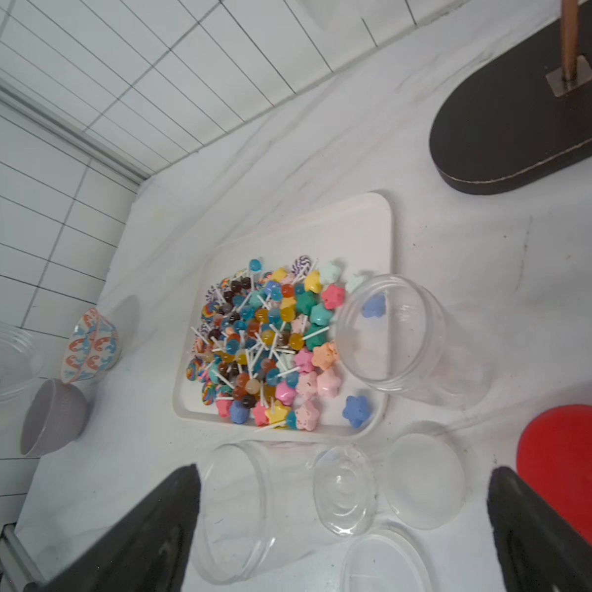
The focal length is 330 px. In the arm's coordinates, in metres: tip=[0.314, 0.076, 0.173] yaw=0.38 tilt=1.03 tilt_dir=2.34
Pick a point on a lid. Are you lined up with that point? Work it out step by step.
Lid: pixel (383, 564)
Where the gripper would land if lowered vertically: (475, 478)
Gap right in the image ≈ -0.071 m
Gap up in the image ≈ -0.052 m
Image right, in the arm's axes = (cos(yaw), sin(yaw)) = (cos(0.38), sin(0.38)) = (0.929, 0.371)
Image up, in the arm's axes = (-sin(yaw), cos(yaw)) = (-0.371, 0.929)
Move = gap right * image right + gap up * image up = -0.071 * (0.929, 0.371) + (-0.052) * (-0.371, 0.929) = (-0.047, -0.075) m
Target = tip + move = (0.314, 0.076) + (-0.047, -0.075) = (0.267, 0.001) m
Distance to move = sqrt((-0.047)^2 + (-0.075)^2) = 0.089 m
Lined up (within 0.02 m)? 0.089 >= 0.02, so no
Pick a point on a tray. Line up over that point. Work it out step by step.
Tray: pixel (344, 233)
Where the gripper would land if lowered vertically: (475, 478)
Gap right in the image ≈ -0.100 m
Gap up in the image ≈ 0.218 m
Image right, in the arm's axes = (cos(yaw), sin(yaw)) = (cos(0.38), sin(0.38)) = (0.929, 0.371)
Image up, in the arm's axes = (-sin(yaw), cos(yaw)) = (-0.371, 0.929)
Move = gap right * image right + gap up * image up = -0.100 * (0.929, 0.371) + 0.218 * (-0.371, 0.929) = (-0.174, 0.165) m
Target = tip + move = (0.314, 0.076) + (-0.174, 0.165) = (0.140, 0.241) m
Distance to move = sqrt((-0.174)^2 + 0.165^2) = 0.240 m
Already lined up (within 0.02 m)? 0.240 >= 0.02, so no
